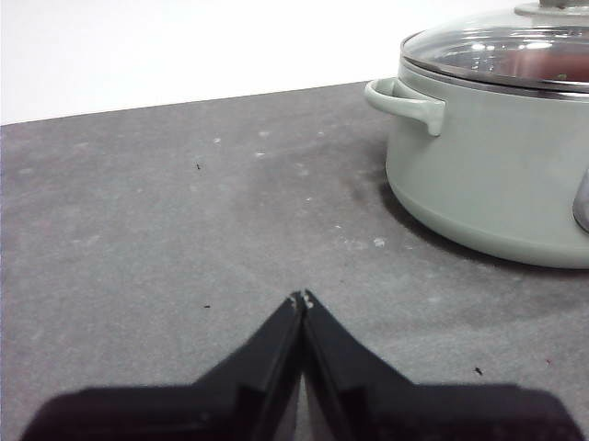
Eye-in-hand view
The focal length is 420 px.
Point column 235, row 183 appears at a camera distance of 0.47 meters.
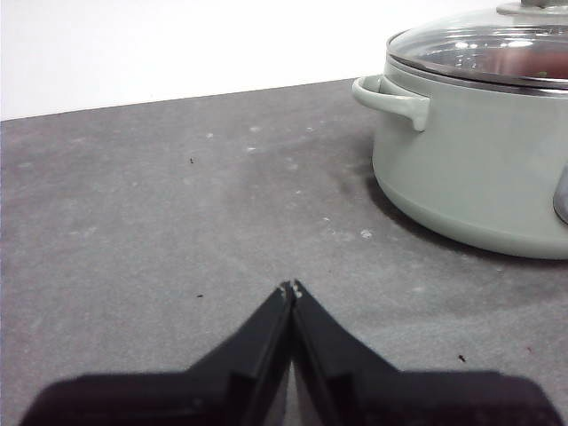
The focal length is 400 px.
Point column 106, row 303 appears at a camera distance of 0.31 meters.
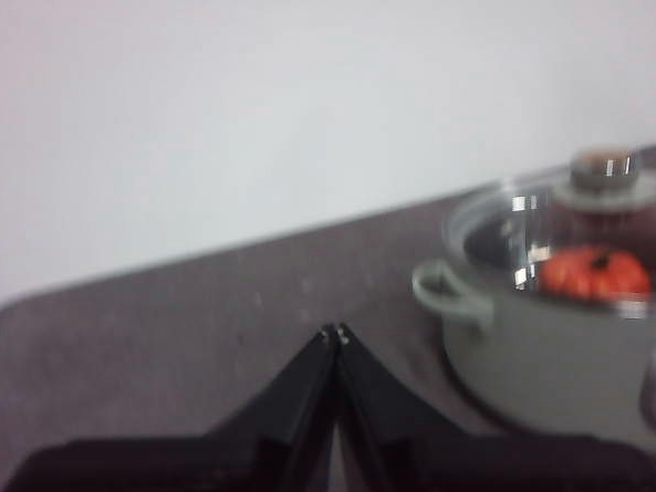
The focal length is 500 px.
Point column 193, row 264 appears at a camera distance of 0.77 meters.
